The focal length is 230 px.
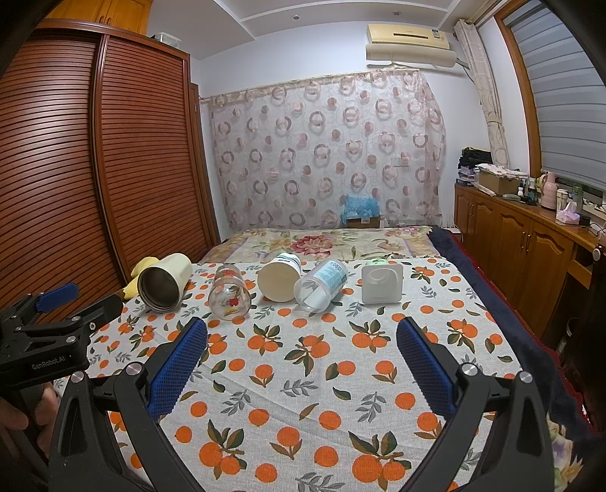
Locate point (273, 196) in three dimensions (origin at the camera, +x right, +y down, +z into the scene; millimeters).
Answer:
(-288, -591, 2285)

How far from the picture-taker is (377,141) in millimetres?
1891

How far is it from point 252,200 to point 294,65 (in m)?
1.49

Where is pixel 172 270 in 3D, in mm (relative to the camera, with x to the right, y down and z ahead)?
(-234, 28, 376)

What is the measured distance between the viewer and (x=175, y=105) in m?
1.05

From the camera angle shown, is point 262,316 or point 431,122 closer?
point 262,316

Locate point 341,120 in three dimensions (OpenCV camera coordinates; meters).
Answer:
(0.361, -1.248, 1.881)

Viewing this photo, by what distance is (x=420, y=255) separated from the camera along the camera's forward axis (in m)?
1.09

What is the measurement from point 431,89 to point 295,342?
95.89 inches

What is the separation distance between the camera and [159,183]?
102.6cm

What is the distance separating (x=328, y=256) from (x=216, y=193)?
66.35 inches

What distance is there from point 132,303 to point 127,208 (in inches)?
26.14

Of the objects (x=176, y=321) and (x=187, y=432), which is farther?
(x=176, y=321)

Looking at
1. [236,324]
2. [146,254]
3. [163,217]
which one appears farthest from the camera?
[163,217]

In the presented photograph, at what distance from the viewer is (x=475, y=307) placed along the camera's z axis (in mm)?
280

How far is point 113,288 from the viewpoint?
29.91 inches

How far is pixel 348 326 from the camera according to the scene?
0.30 meters

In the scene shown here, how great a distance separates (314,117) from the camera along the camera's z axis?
75.18 inches

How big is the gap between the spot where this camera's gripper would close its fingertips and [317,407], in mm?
131

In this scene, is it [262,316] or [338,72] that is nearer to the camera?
[262,316]

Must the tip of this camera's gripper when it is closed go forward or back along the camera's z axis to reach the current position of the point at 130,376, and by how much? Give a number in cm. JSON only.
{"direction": "back", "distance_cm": 7.2}

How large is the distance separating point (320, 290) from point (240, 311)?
0.440 ft

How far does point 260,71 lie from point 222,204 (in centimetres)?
150.7

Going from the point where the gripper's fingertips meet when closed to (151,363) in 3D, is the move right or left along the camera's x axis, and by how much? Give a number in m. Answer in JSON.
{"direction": "left", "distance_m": 0.060}

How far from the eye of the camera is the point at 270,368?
0.824ft

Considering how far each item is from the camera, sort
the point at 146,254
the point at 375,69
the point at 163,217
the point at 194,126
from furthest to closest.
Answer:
1. the point at 375,69
2. the point at 194,126
3. the point at 163,217
4. the point at 146,254

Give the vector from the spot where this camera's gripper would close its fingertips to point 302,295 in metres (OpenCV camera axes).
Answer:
(-0.001, 0.025, 0.222)
